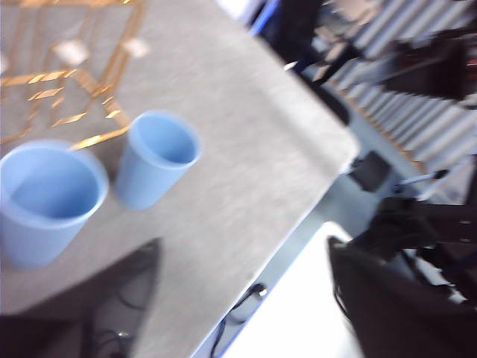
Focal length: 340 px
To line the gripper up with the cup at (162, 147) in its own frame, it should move 10 cm left and 4 cm down.
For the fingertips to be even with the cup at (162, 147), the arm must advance 30 cm.
